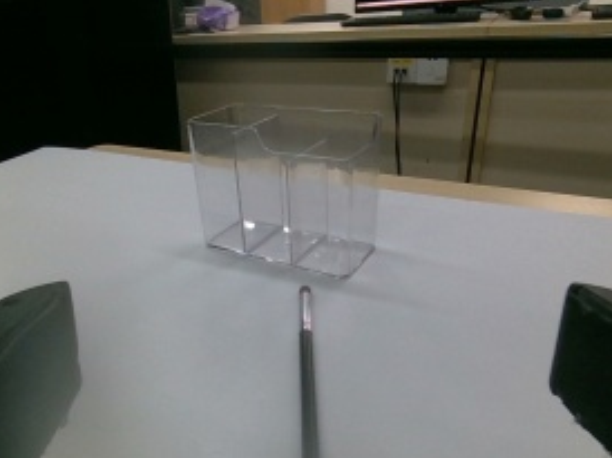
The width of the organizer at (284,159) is 13.3 centimeters.
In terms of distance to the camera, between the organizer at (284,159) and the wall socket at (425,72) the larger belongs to the wall socket.
